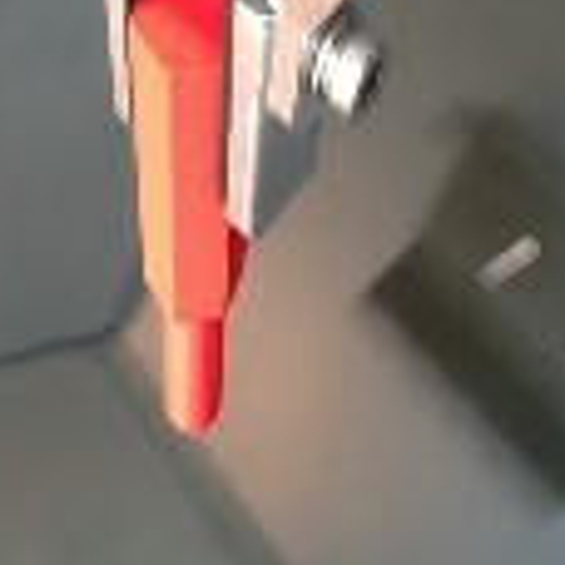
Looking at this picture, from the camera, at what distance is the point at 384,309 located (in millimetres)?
401

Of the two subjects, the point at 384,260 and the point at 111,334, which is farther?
the point at 111,334

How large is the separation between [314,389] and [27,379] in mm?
211

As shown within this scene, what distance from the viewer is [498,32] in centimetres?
40.3

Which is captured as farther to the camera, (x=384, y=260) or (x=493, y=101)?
(x=384, y=260)

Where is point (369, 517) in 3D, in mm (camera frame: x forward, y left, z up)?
(445, -47, -99)

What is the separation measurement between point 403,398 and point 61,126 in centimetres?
24.4

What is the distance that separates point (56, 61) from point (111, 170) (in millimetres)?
63

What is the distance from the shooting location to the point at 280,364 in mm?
473

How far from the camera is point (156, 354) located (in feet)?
1.72

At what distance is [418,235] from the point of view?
0.42 m

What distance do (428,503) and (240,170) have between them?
1.075 feet

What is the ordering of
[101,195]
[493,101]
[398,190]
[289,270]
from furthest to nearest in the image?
[101,195], [289,270], [398,190], [493,101]

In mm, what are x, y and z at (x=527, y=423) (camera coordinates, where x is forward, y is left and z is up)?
(376, -112, -49)

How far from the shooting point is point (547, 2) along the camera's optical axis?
1.282ft

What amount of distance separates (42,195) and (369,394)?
0.23m

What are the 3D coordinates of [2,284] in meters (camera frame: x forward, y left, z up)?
(0.513, 0.193, -0.001)

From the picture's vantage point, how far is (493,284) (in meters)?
0.40

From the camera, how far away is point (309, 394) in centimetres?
46.2

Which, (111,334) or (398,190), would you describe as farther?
(111,334)

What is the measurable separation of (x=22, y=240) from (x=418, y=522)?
0.933ft

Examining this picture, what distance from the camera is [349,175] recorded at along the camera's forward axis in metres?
0.45

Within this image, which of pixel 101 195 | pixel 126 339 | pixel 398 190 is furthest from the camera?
pixel 126 339
